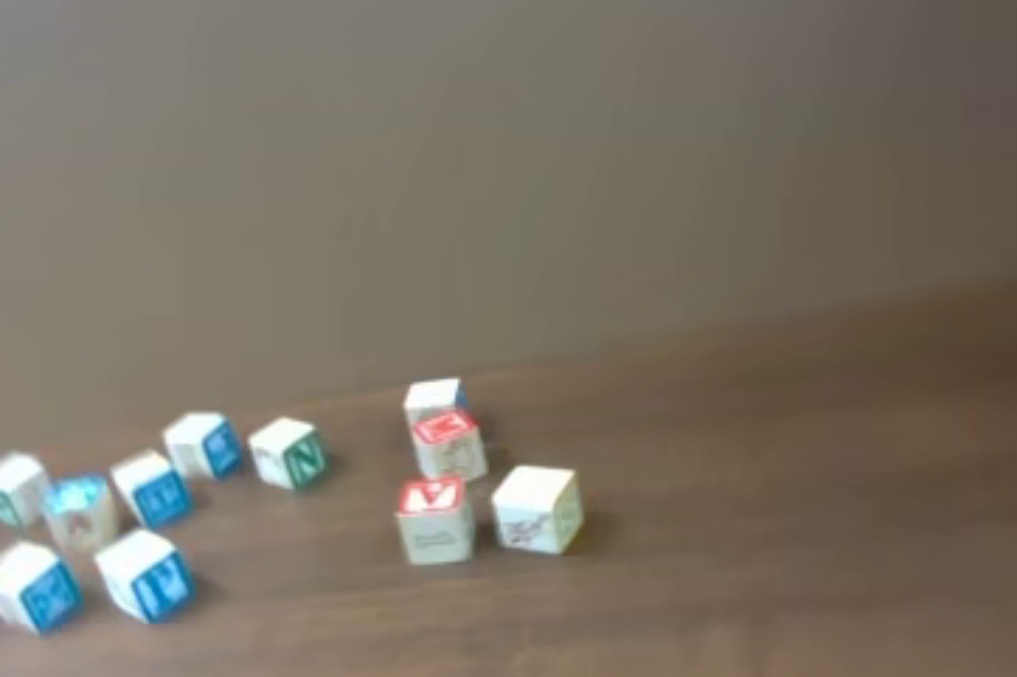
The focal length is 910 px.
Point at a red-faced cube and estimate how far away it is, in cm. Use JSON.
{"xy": [450, 439], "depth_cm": 49.2}
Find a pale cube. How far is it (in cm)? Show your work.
Location: (144, 568)
Opposite edges: (124, 540), (169, 614)
Size in pixels = sqrt((169 - 124)**2 + (614 - 540)**2) = 87 px
Physical size ~ 4.4 cm
Depth = focal length * physical size / size in pixels = 910 * 4.4 / 87 = 46.0 cm
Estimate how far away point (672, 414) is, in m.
0.517
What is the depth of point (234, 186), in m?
0.586
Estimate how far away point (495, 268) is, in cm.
60.0
